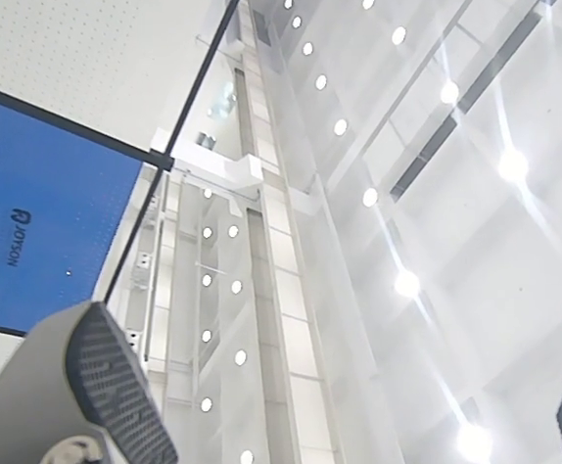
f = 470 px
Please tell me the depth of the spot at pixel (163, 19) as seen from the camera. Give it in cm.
Maybe 215.3 centimetres.
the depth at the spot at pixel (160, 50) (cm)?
It's 222.0 centimetres away.
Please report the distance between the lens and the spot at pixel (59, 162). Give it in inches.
The spot at pixel (59, 162) sits about 97.7 inches away.
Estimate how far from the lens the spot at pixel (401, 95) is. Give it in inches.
Around 411.3 inches.
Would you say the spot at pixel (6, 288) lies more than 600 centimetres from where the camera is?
No.
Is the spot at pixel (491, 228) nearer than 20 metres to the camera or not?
Yes.
